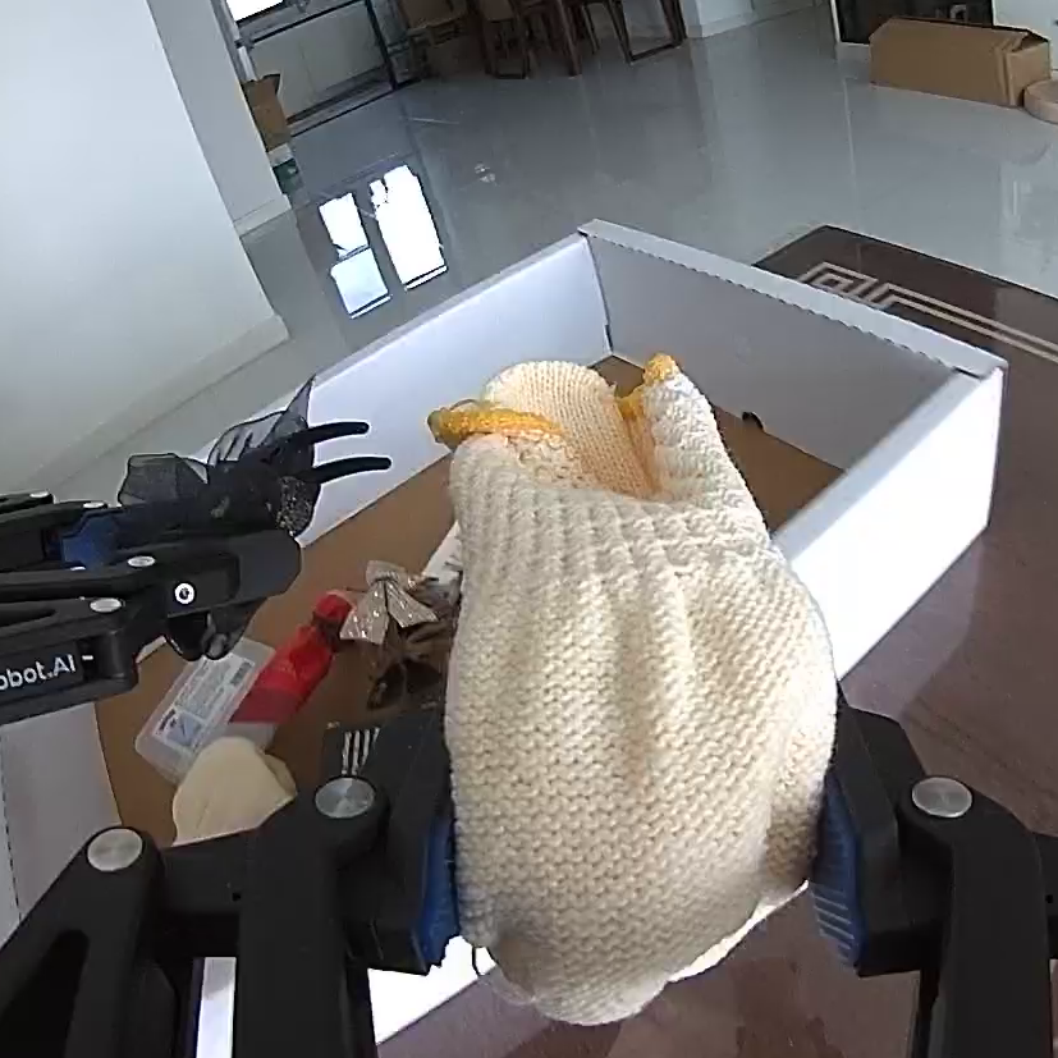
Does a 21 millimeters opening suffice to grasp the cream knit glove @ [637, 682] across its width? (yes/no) no
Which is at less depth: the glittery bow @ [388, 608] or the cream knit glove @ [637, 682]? the cream knit glove
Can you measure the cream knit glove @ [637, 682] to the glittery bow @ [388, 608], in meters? 0.295 meters
